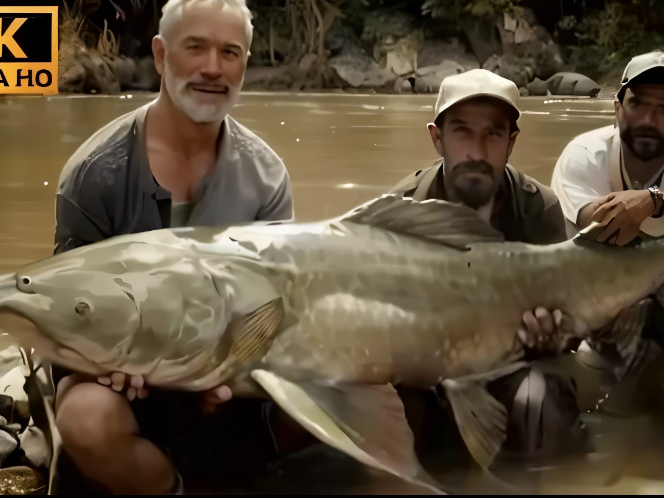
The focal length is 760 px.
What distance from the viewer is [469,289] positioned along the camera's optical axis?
1.81 m

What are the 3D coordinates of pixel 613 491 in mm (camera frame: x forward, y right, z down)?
(1813, 663, 572)

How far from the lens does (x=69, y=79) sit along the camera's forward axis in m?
2.01

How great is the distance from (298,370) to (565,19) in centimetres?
123

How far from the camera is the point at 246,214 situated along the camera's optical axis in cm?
181

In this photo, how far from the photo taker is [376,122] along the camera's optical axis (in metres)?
2.10

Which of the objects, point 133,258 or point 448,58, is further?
point 448,58

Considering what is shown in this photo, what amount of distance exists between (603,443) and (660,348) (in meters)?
0.32

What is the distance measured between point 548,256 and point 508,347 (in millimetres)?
241

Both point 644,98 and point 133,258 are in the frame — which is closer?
point 133,258

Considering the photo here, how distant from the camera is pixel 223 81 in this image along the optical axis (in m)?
1.73

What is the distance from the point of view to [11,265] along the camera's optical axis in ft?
6.40

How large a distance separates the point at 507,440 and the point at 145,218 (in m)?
1.03

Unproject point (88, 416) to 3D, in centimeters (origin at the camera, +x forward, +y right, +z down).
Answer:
(158, -51, 35)

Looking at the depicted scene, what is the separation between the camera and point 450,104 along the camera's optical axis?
1.86 metres

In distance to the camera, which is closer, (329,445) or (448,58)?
(329,445)

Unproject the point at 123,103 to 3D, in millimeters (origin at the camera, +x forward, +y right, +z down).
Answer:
(1928, -531, -370)

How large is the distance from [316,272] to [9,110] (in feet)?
3.29

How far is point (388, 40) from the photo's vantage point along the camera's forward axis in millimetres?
2086

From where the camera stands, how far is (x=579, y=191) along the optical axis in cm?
195

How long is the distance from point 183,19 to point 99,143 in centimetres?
35
